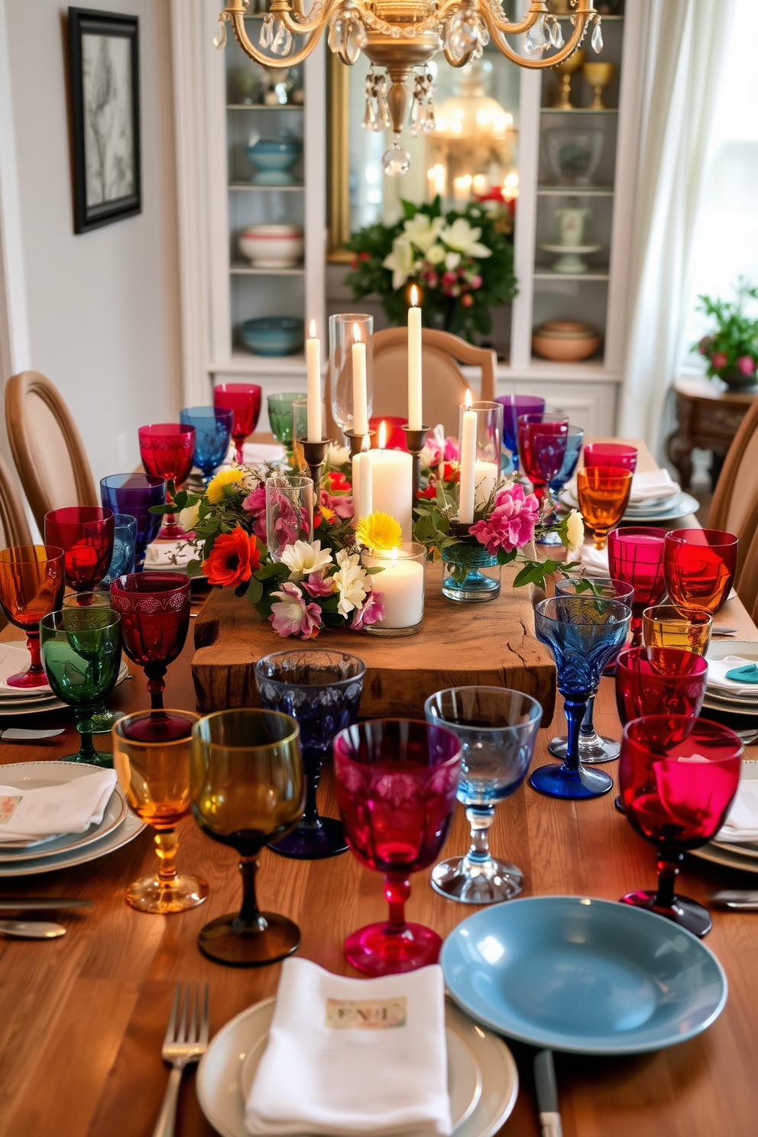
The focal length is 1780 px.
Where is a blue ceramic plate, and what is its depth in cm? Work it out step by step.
Pixel: (583, 976)
Endpoints: (440, 957), (724, 994)
Apparent size = sqrt((724 - 440)**2 + (994 - 957)**2) = 286 px
Real size ~ 19.5 cm
Depth = focal length * real size / apparent size = 1780 * 19.5 / 286 = 121.4 cm
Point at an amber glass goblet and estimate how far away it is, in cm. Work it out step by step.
Pixel: (247, 819)
Endpoints: (247, 710), (249, 966)
Apparent size = sqrt((249 - 247)**2 + (966 - 710)**2) = 256 px
Real size ~ 17.9 cm
Depth = focal length * real size / apparent size = 1780 * 17.9 / 256 = 124.5 cm
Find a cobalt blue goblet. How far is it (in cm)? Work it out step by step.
Pixel: (485, 780)
Endpoints: (478, 903), (490, 687)
Apparent size = sqrt((490 - 478)**2 + (903 - 687)**2) = 216 px
Real size ~ 16.0 cm
Depth = focal length * real size / apparent size = 1780 * 16.0 / 216 = 131.9 cm
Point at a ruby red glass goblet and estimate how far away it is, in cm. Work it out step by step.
Pixel: (396, 826)
Endpoints: (391, 973), (398, 719)
Apparent size = sqrt((398 - 391)**2 + (973 - 719)**2) = 254 px
Real size ~ 17.3 cm
Depth = focal length * real size / apparent size = 1780 * 17.3 / 254 = 121.2 cm
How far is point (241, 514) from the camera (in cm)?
169.0
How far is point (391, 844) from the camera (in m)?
1.20
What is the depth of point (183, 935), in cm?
127.8
